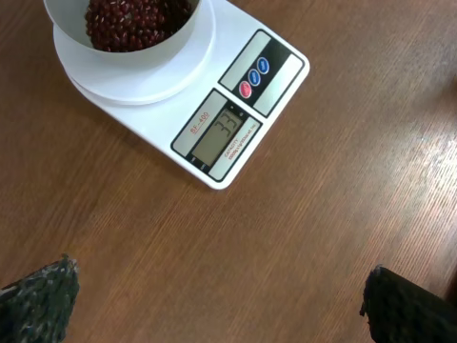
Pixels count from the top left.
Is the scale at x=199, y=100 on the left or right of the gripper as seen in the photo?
left
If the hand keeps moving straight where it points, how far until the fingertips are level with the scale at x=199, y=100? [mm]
208
